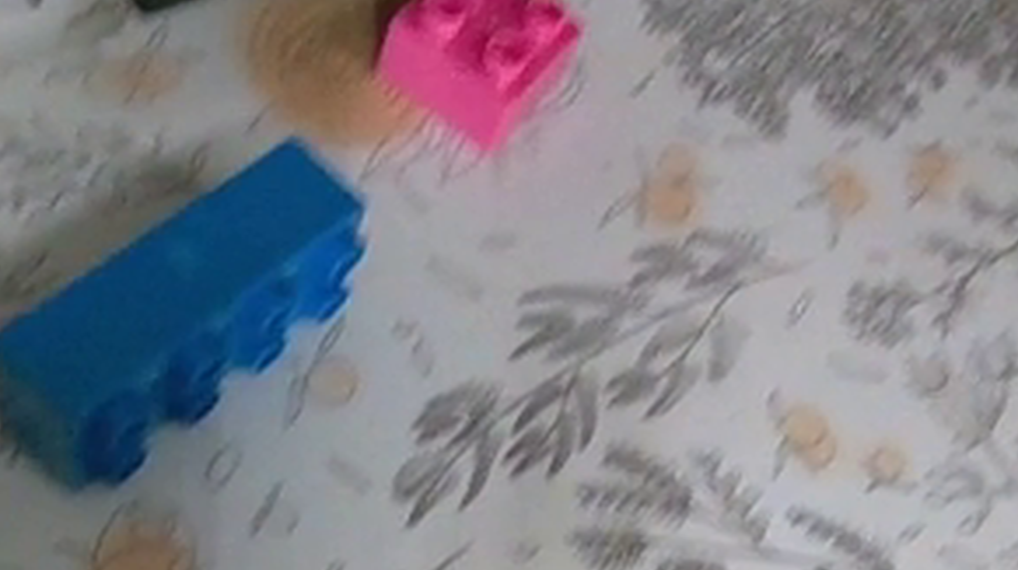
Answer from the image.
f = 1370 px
Horizontally in the image, the pink brick near <474, 43> is, relative to the long blue brick near <187, 309>, to the right.
Toward the long blue brick near <187, 309>, the pink brick near <474, 43> must move in the image in this vertical direction: down.
